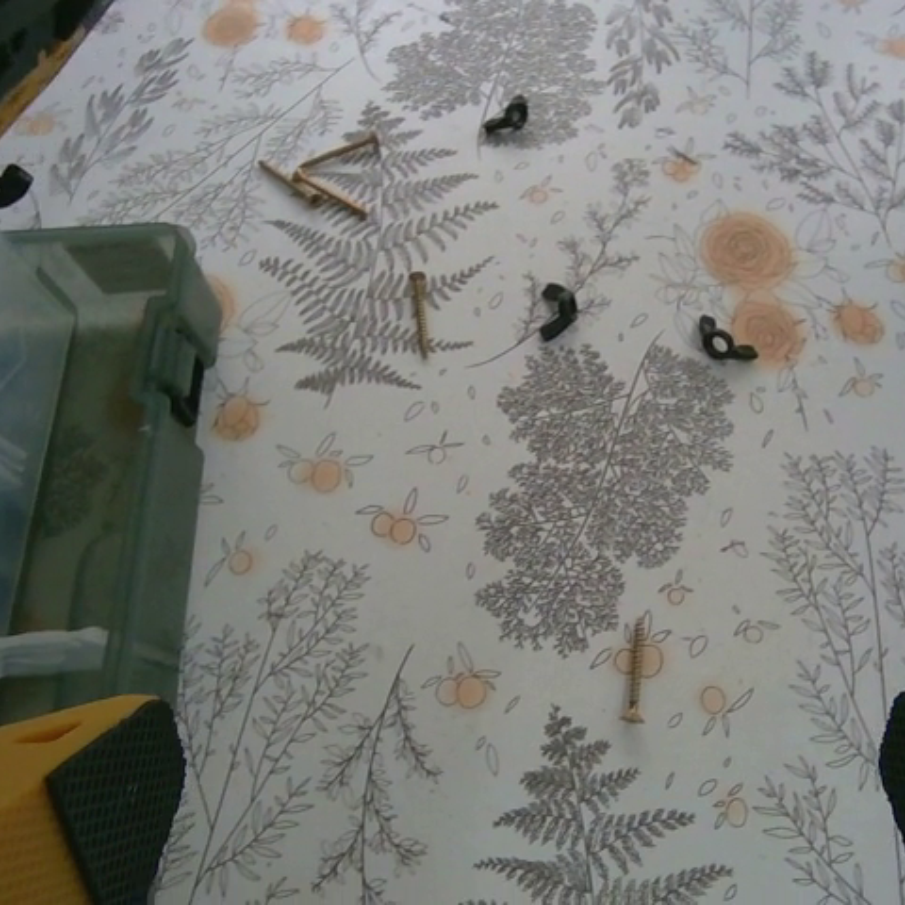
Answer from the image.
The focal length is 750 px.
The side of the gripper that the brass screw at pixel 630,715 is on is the right.
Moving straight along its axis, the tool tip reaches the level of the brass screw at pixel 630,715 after 11.1 centimeters.
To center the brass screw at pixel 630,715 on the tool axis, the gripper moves 3.4 centimeters right and 10.8 centimeters down.
